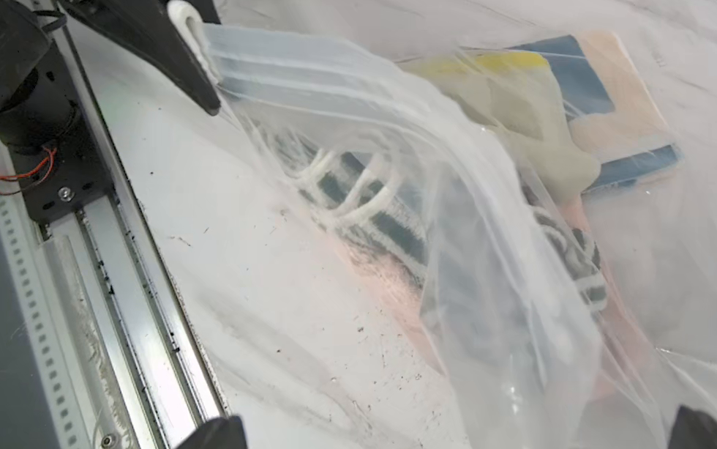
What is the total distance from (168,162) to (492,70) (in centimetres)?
35.4

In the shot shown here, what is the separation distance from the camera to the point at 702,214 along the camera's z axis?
1.452 feet

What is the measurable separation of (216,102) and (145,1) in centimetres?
4.1

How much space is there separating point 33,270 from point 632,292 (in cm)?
53.7

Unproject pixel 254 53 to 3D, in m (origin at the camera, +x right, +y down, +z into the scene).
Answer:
(-0.038, -0.062, 0.194)

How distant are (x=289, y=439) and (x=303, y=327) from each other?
3.16 inches

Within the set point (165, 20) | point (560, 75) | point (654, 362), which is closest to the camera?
point (165, 20)

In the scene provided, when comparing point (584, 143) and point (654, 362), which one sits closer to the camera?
point (654, 362)

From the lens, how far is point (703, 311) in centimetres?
40.8

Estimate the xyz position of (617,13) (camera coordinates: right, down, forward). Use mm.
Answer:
(330, -251, 554)

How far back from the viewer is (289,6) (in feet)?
2.00

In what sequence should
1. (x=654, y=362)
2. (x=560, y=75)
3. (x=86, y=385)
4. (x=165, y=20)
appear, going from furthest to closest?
(x=560, y=75) → (x=86, y=385) → (x=654, y=362) → (x=165, y=20)

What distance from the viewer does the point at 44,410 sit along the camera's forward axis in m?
0.46

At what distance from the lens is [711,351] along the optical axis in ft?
1.30

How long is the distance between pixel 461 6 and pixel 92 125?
1.396ft

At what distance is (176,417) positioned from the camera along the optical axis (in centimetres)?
44.1

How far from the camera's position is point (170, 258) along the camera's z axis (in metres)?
0.49

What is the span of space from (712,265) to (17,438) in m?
0.60

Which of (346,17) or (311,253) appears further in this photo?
(346,17)

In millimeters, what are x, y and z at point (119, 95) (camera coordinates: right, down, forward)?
(-247, -133, 577)

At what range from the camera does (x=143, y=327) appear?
47.4 cm

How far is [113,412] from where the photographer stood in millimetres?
448

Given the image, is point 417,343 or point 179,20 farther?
point 417,343
